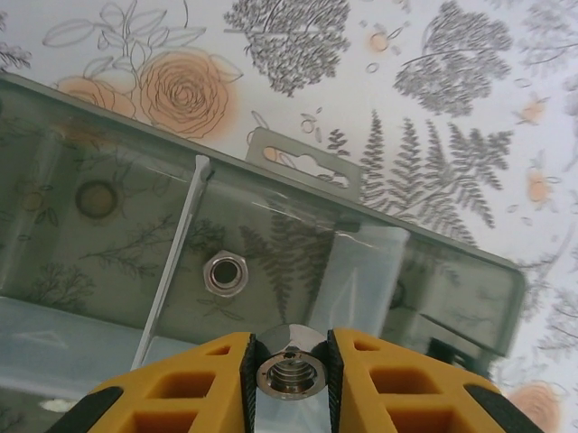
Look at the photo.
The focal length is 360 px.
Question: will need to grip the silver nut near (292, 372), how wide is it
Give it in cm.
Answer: 1.7 centimeters

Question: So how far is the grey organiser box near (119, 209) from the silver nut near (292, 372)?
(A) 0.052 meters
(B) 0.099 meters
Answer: B

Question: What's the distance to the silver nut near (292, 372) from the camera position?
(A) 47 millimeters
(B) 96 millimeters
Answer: B

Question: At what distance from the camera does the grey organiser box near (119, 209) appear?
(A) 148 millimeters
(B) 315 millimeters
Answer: A

